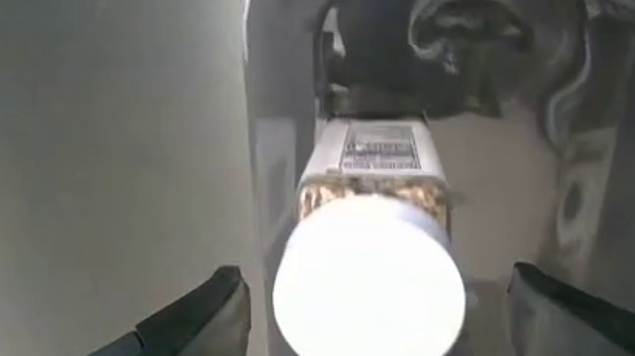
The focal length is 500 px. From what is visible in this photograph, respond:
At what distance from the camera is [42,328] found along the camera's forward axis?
28.6cm

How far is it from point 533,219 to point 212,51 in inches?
6.38

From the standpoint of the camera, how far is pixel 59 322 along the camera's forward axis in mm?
283

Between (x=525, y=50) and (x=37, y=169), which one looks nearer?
(x=525, y=50)

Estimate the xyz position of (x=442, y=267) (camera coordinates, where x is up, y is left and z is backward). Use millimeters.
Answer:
(-20, -28, -112)

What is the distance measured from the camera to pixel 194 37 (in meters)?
0.220

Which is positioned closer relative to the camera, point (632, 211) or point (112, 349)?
point (112, 349)

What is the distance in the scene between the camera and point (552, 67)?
8.08 inches

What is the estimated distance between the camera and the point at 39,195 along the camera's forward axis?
0.255 m

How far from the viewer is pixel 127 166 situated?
24.4cm

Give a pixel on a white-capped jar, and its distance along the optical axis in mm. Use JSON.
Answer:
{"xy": [369, 288], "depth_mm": 116}

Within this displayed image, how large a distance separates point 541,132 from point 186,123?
0.157 meters

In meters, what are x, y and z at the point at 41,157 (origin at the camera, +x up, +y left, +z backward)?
(0.010, 0.134, -0.246)

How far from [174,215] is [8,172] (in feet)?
0.280

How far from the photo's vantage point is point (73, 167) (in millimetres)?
246

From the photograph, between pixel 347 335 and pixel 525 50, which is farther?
pixel 525 50

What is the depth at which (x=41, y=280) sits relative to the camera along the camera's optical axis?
0.276m

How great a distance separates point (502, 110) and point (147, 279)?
19.5 centimetres
